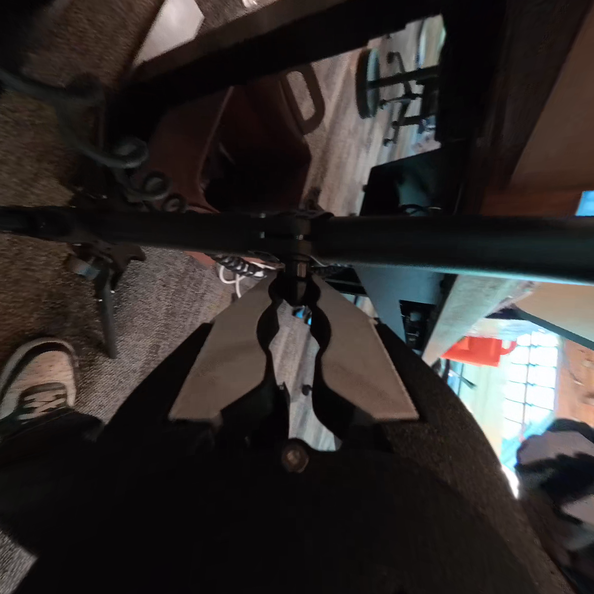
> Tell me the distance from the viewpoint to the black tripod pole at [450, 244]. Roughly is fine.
10 cm
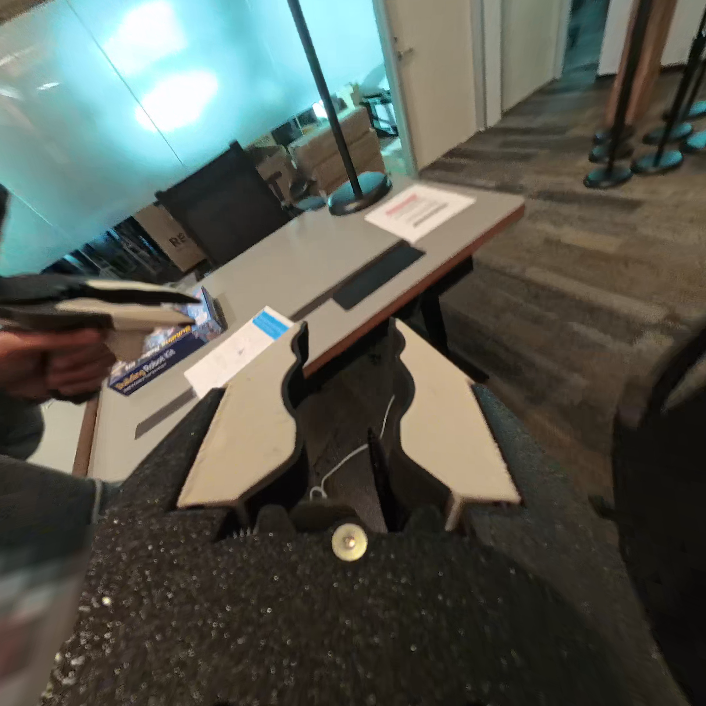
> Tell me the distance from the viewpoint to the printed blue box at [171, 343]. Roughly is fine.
80 cm
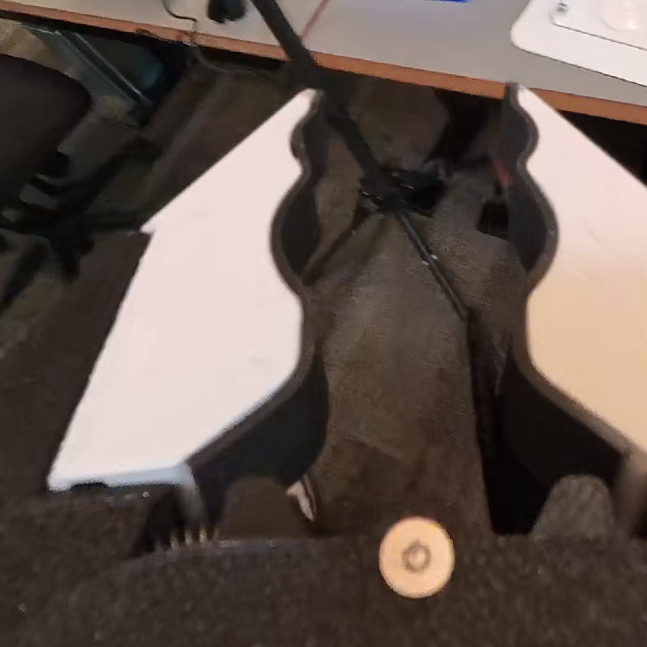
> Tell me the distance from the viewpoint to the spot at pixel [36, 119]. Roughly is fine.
127 cm
